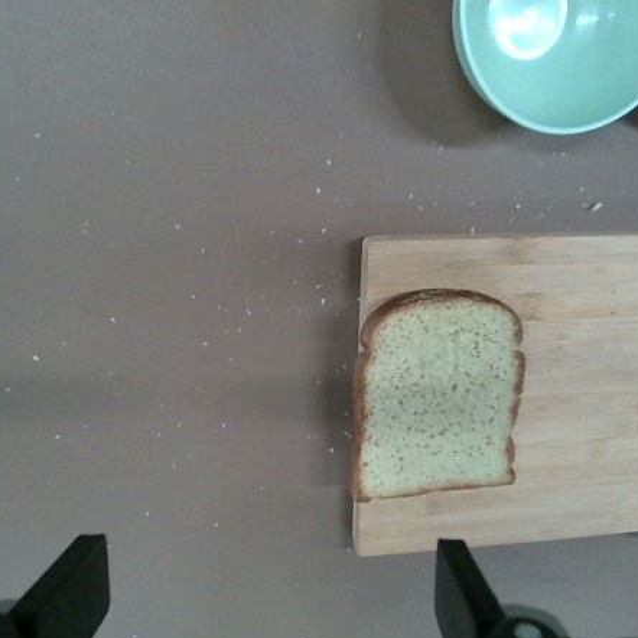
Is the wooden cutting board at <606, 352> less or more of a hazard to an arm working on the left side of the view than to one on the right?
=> less
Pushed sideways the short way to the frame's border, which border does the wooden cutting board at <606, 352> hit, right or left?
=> right
